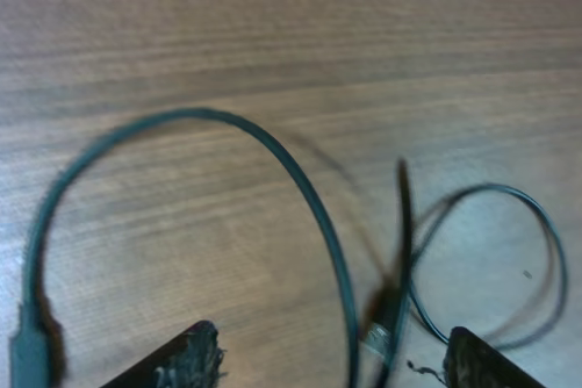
1. Where does the silver-tipped plug at (380, 335) sit laterally compared with the fingertips (cm)?
right 2.3
2. What's the approach distance from the fingertips to the silver-tipped plug at (380, 335) (cm)? Number only.
7.4
